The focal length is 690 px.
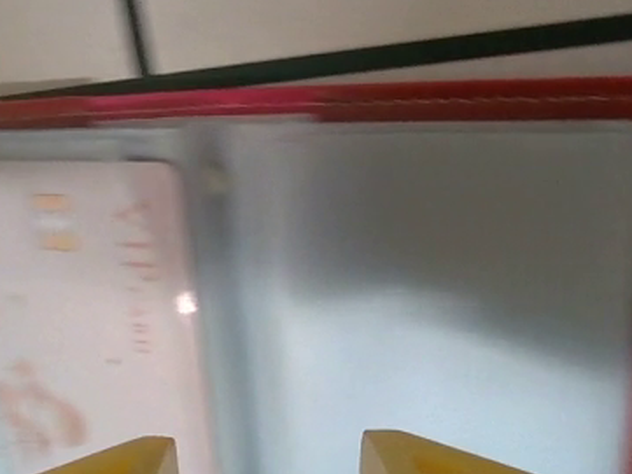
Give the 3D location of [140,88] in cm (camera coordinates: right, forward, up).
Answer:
(-3.1, 12.1, 2.7)

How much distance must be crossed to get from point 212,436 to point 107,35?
3.12 inches

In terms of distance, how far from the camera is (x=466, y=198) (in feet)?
0.36

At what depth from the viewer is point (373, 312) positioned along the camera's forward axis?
0.392ft

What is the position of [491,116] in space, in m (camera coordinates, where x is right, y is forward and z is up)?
(0.026, 0.107, 0.018)

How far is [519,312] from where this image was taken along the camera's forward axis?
4.63 inches

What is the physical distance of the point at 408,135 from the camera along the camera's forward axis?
11.0cm

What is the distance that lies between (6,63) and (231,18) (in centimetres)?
4.7

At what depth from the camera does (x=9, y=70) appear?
0.13 m

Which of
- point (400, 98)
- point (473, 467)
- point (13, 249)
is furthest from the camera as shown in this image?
point (13, 249)

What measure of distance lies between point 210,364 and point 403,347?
37 millimetres

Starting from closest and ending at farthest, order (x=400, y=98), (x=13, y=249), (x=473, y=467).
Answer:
(x=473, y=467) → (x=400, y=98) → (x=13, y=249)

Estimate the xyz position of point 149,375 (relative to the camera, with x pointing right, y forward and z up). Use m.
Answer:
(-0.033, 0.135, -0.027)

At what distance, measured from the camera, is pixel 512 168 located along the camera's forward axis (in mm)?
110

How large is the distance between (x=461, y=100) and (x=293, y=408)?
0.208 feet

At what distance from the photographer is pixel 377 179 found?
11.2 centimetres

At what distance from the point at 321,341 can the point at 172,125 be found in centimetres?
4.6

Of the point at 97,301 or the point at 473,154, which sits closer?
the point at 473,154

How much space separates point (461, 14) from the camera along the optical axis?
0.343 feet

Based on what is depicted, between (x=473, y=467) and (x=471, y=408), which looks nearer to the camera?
(x=473, y=467)

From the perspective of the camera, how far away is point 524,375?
0.396 feet

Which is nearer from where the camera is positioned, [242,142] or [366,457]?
[366,457]
